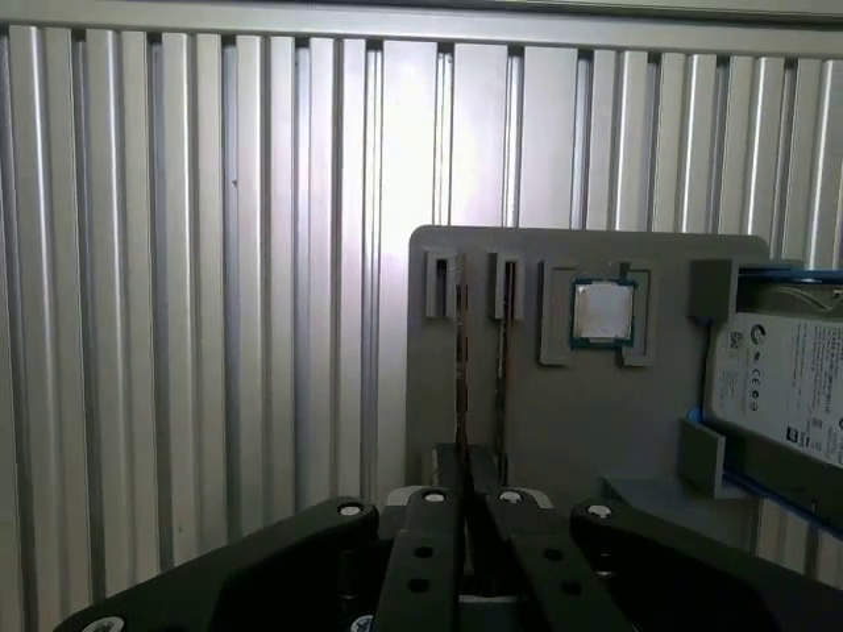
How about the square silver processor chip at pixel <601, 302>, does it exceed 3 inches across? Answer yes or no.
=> No.
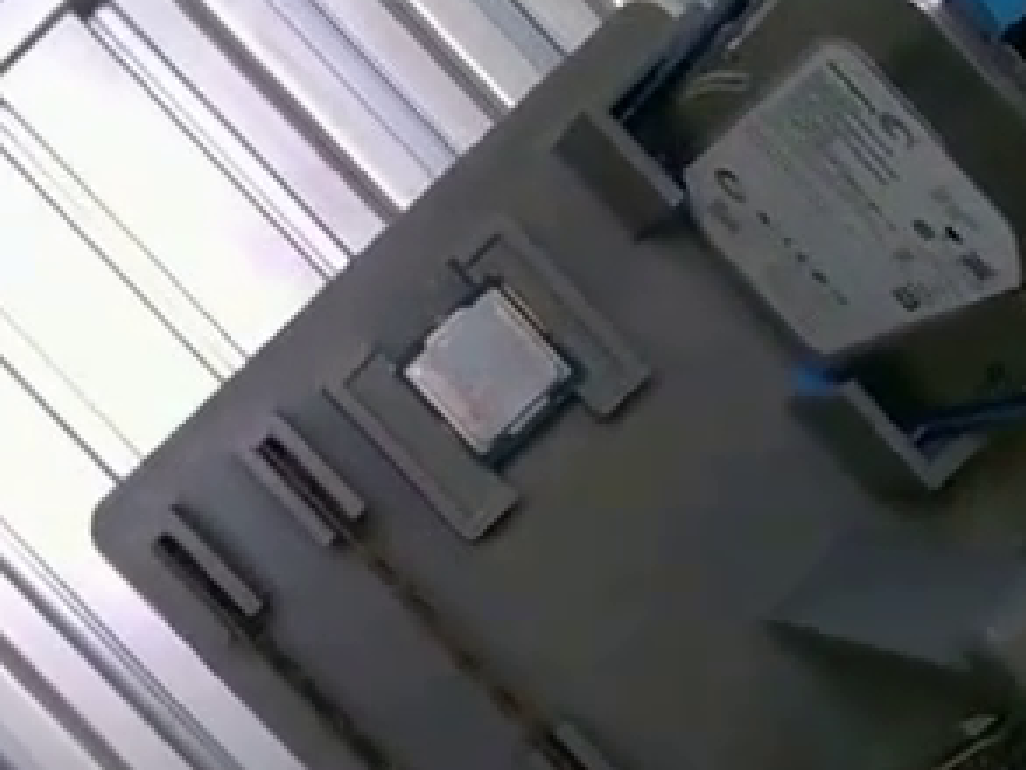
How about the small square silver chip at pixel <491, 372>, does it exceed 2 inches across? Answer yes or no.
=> No.
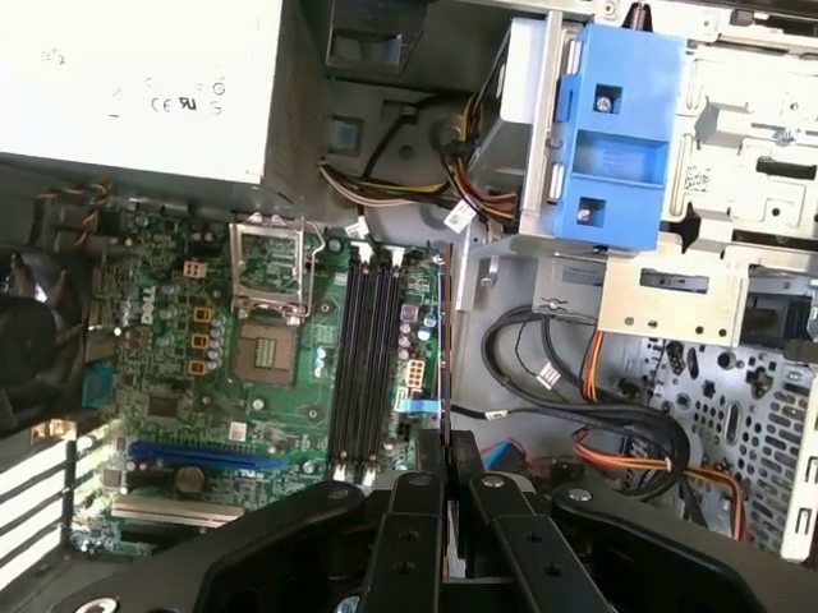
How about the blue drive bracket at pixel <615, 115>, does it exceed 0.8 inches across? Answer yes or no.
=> Yes.
